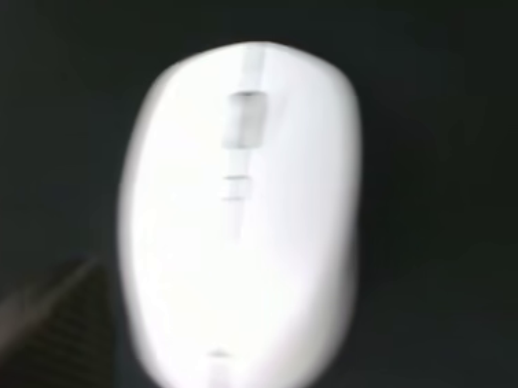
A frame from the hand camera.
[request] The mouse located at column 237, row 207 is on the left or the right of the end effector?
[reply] left
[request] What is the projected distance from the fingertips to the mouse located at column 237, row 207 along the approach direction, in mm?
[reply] 95
